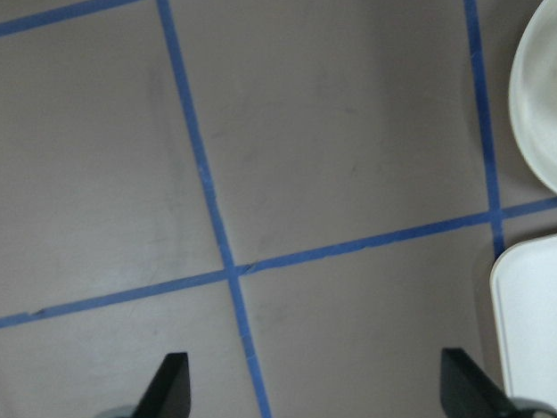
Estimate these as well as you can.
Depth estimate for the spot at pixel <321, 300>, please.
379 millimetres
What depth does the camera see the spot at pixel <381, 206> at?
362 millimetres
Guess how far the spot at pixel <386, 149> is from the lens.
351 millimetres
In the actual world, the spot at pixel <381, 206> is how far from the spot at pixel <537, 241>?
143 millimetres
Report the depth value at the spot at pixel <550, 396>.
396 millimetres
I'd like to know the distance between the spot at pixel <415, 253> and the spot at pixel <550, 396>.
201 millimetres
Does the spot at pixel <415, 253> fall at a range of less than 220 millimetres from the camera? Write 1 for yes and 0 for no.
0
